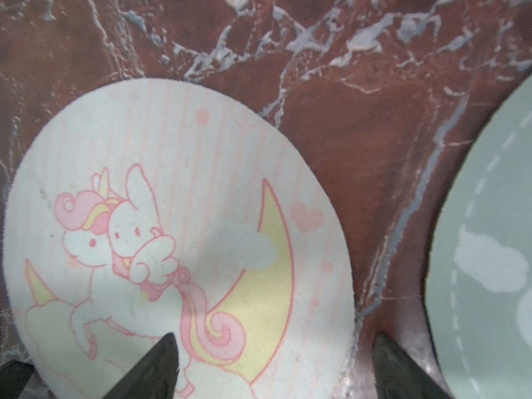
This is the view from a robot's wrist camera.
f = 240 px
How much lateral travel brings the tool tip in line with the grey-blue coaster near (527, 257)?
right 3.4 in

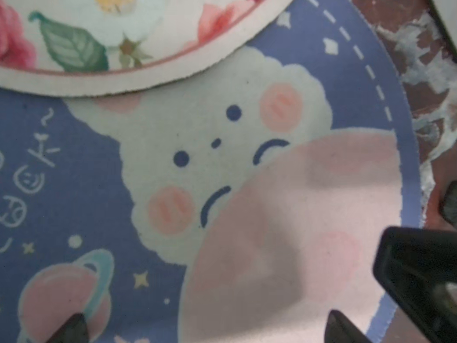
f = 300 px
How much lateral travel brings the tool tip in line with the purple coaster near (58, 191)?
left 1.8 in

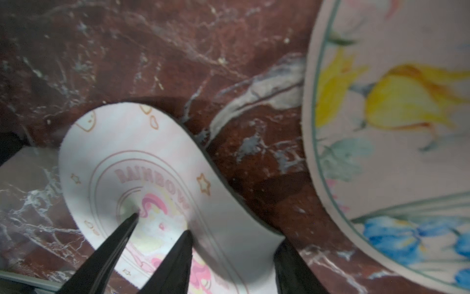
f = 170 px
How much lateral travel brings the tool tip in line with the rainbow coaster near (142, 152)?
left 1.9 in

